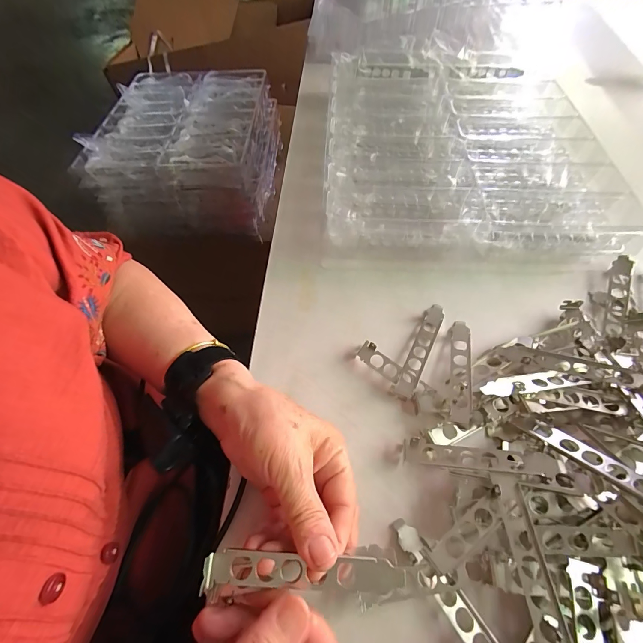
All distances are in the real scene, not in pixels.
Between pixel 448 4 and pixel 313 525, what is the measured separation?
2.717 feet

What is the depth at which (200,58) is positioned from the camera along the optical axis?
1.36m

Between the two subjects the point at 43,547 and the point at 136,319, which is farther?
the point at 136,319

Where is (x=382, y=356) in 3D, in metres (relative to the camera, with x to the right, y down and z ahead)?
(0.060, 0.035, 0.327)

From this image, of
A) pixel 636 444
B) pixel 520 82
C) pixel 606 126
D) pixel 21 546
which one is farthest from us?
pixel 606 126

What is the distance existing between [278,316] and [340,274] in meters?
0.09

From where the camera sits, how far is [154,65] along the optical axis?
1262mm

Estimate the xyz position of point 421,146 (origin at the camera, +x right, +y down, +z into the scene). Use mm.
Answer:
(137, -241, 453)

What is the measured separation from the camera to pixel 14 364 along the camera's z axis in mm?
176

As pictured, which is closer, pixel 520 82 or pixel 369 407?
pixel 369 407

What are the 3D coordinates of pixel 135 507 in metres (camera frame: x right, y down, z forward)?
(-0.162, 0.163, 0.289)

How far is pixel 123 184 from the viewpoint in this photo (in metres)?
0.65

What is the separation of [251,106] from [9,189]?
0.61m

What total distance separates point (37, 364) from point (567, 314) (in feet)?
1.48

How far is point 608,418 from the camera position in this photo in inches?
11.35

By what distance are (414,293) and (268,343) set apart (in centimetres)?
17.6

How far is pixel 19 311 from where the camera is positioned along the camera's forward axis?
0.19 meters

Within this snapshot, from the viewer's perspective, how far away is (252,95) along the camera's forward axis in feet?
2.45

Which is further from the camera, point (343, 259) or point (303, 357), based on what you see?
point (343, 259)

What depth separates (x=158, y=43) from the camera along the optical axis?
1415 mm

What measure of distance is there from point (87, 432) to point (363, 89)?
59.2 centimetres

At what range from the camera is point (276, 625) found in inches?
7.05

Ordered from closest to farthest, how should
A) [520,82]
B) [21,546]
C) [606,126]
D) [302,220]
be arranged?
[21,546] < [302,220] < [520,82] < [606,126]
